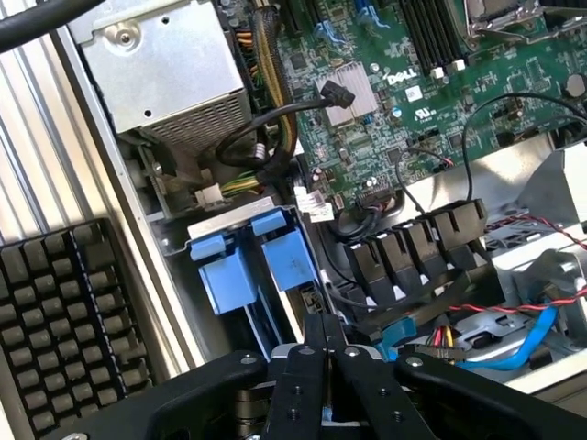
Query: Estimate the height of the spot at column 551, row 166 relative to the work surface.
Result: 8.3 cm
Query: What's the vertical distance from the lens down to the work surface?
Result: 33.7 cm
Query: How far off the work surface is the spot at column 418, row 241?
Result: 9.0 cm
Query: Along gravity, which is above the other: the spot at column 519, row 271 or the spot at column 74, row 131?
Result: The spot at column 519, row 271
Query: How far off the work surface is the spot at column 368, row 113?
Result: 1.5 cm
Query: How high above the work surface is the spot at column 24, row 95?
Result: 0.0 cm
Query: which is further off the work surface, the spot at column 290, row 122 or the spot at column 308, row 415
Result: The spot at column 308, row 415
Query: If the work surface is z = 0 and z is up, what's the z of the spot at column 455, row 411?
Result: 25.1 cm
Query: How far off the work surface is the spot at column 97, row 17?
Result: 16.7 cm
